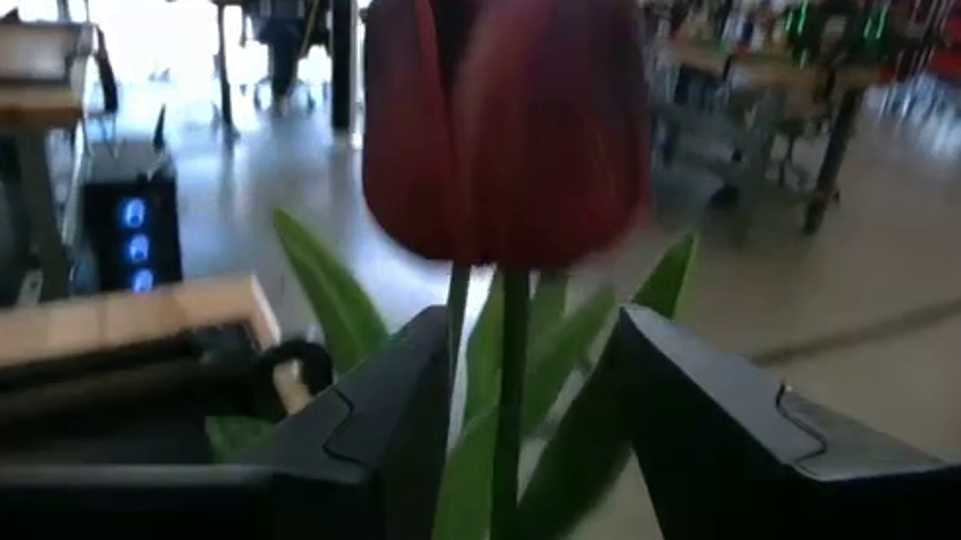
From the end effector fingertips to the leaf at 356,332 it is 0.057 meters.
